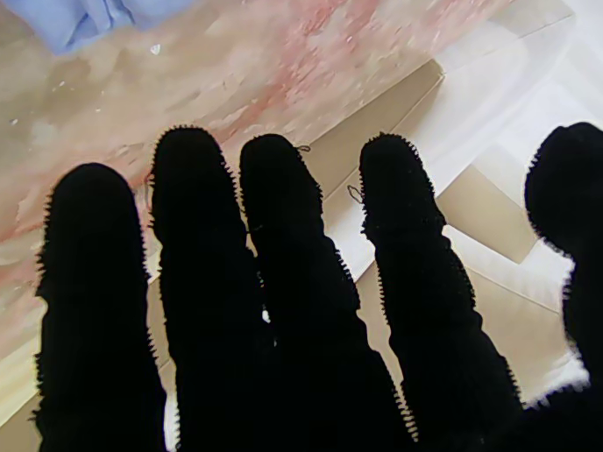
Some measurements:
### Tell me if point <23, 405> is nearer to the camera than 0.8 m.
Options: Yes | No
Yes

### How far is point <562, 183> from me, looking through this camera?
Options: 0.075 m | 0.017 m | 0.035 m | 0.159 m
0.075 m

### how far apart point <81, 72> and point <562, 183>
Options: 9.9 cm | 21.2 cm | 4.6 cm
21.2 cm

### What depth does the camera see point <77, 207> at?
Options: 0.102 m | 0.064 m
0.102 m

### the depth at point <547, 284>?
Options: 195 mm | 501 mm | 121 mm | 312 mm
501 mm

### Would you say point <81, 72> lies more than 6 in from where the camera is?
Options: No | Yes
Yes

